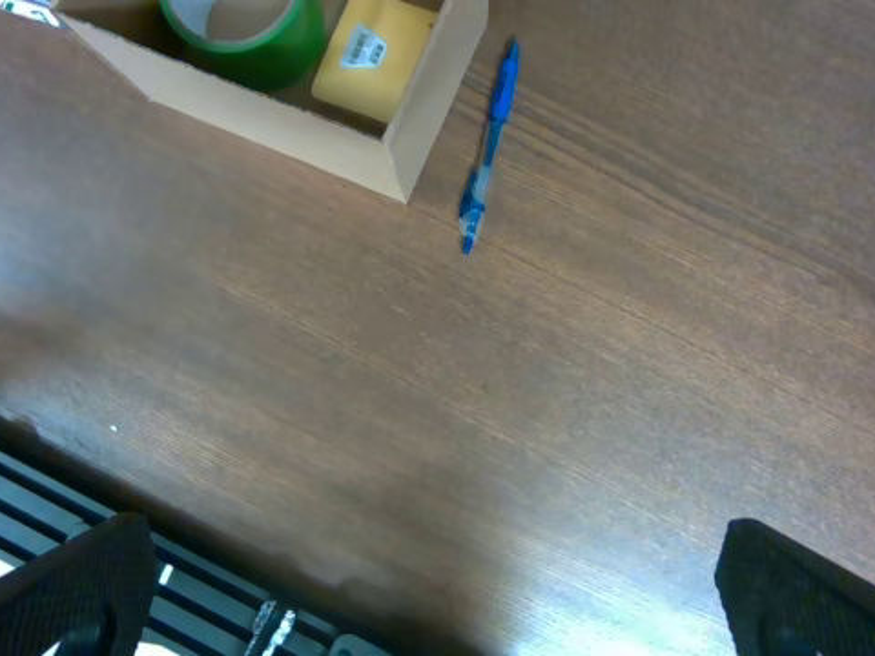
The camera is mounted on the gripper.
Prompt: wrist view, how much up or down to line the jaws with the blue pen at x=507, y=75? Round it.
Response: 6 centimeters up

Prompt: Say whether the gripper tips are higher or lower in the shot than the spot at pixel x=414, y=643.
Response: higher

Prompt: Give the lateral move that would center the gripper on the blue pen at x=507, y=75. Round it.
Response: 4 centimeters right

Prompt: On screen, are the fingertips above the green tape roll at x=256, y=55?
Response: no

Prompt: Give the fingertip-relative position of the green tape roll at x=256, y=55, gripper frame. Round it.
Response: 11 centimeters left, then 7 centimeters up, then 32 centimeters forward

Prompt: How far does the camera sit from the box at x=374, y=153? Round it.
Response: 31 centimeters

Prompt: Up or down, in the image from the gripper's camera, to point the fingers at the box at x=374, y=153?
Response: up

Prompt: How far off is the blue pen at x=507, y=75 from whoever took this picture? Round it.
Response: 38 centimeters

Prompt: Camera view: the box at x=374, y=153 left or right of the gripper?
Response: left

